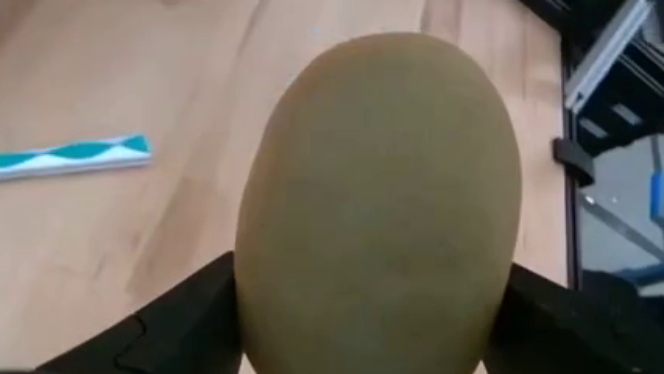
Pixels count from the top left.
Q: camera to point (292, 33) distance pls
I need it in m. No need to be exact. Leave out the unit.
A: 0.37
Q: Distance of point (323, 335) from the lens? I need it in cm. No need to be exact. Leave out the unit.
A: 8
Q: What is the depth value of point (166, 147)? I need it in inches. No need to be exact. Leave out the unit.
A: 11
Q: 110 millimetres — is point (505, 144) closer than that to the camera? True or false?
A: True
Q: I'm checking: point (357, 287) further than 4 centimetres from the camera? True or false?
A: True
